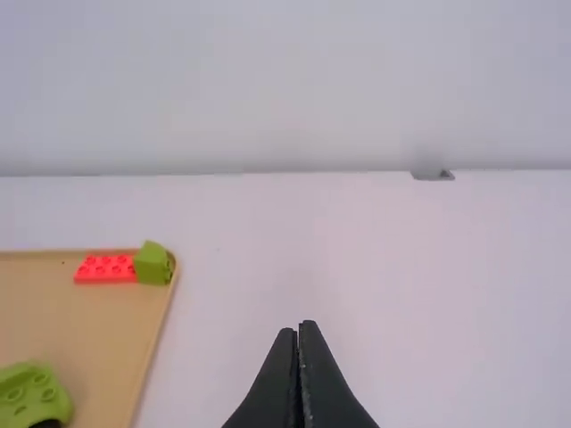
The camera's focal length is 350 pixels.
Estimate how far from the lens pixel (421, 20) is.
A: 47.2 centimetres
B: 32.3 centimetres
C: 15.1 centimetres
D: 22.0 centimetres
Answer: A
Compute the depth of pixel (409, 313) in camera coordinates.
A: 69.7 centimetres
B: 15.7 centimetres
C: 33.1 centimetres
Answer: C
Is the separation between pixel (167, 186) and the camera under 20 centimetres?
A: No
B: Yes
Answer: A
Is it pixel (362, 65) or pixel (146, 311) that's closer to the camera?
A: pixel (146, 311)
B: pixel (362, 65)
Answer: A
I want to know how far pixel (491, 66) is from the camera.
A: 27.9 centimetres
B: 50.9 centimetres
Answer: B
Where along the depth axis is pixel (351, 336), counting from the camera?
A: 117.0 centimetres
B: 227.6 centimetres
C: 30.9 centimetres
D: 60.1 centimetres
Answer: C
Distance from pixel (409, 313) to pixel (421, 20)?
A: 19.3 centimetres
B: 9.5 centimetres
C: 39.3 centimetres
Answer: C
